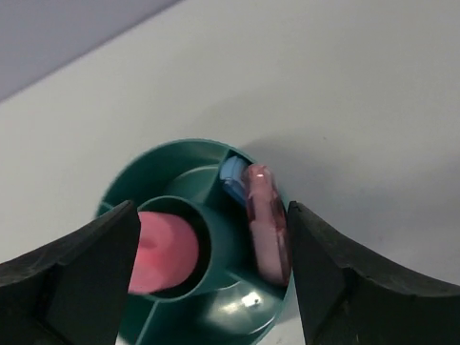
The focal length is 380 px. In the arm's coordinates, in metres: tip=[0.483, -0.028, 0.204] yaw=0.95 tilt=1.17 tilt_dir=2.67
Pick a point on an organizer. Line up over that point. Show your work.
Organizer: pixel (190, 333)
Going straight down, the gripper lands at: (266, 231)
Offset right in the picture ≈ -0.075 m
Offset up in the picture ≈ -0.070 m
Picture right, in the arm's axes = (cos(yaw), sin(yaw)) = (cos(0.95), sin(0.95)) = (0.582, 0.813)
Picture up, in the arm's axes = (-sin(yaw), cos(yaw)) = (-0.813, 0.582)
Move = offset right * picture right + offset up * picture up = -0.075 * (0.582, 0.813) + (-0.070) * (-0.813, 0.582) = (0.013, -0.102) m
Goal = tip + move = (0.483, -0.028) + (0.013, -0.102) = (0.496, -0.130) m
Length of the move = sqrt(0.013^2 + (-0.102)^2) = 0.103 m
Lined up to begin with (within 0.02 m)? 0.103 >= 0.02, so no
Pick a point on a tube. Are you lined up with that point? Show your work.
Tube: pixel (163, 252)
Going straight down, the gripper lands at: (266, 231)
Offset right in the picture ≈ -0.038 m
Offset up in the picture ≈ -0.014 m
Picture right, in the arm's axes = (cos(yaw), sin(yaw)) = (cos(0.95), sin(0.95)) = (0.582, 0.813)
Picture up, in the arm's axes = (-sin(yaw), cos(yaw)) = (-0.813, 0.582)
Move = offset right * picture right + offset up * picture up = -0.038 * (0.582, 0.813) + (-0.014) * (-0.813, 0.582) = (-0.011, -0.039) m
Goal = tip + move = (0.483, -0.028) + (-0.011, -0.039) = (0.472, -0.067) m
Length of the move = sqrt((-0.011)^2 + (-0.039)^2) = 0.041 m
Lined up (within 0.02 m)? 0.041 >= 0.02, so no
